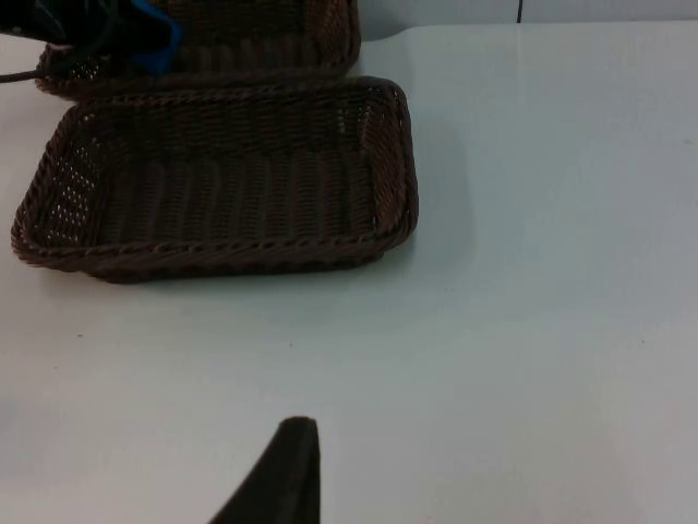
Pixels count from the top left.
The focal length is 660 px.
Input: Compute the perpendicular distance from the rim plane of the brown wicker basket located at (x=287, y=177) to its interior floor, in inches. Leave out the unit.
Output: 2.0
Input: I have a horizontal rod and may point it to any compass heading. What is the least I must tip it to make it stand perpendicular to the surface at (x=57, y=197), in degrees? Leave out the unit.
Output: 19
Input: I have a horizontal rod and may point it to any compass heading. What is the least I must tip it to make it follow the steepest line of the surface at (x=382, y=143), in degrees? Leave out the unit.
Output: 66
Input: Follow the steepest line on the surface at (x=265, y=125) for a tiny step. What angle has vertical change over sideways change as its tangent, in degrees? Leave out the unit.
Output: 75
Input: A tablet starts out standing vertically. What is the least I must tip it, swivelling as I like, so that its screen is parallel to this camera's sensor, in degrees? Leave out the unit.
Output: 48
